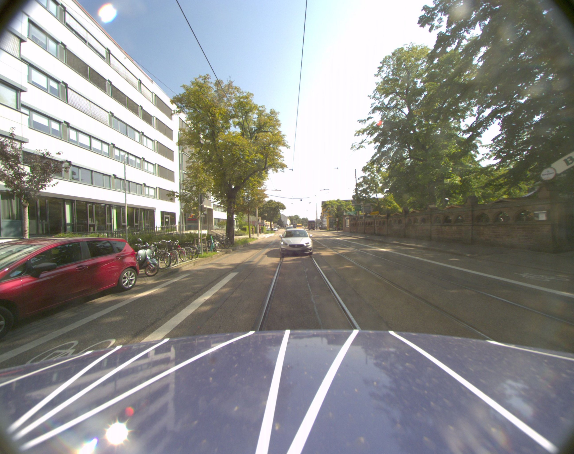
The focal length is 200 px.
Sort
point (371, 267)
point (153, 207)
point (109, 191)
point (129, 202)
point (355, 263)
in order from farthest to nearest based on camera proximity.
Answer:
point (153, 207)
point (129, 202)
point (109, 191)
point (355, 263)
point (371, 267)

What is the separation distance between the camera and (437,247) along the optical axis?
12.5 m

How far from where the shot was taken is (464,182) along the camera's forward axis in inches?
788

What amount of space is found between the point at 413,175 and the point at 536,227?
1508cm

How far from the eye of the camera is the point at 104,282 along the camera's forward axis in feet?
15.9

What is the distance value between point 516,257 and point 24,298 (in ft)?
49.1

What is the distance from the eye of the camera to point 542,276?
604 cm

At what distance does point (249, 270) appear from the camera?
795cm

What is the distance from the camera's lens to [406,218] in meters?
18.6

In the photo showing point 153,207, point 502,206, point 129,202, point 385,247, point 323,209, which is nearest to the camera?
point 502,206

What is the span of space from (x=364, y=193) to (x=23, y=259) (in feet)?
100

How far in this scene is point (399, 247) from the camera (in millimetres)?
14222

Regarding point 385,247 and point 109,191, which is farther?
point 109,191

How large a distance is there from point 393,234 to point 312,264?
52.1ft

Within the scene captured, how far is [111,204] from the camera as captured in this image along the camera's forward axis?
63.7ft

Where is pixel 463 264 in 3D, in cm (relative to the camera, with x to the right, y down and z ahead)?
(688, 139, 790)

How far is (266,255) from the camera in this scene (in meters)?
12.2

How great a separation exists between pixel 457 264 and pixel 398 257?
2371mm

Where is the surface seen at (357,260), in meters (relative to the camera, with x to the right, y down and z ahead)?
(3.21, 1.44, 9.36)

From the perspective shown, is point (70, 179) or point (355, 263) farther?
point (70, 179)

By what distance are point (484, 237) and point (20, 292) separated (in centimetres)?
1701

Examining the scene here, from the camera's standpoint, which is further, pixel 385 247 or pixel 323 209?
pixel 323 209

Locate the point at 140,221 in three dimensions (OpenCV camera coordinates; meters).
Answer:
(-17.43, -0.90, 23.83)
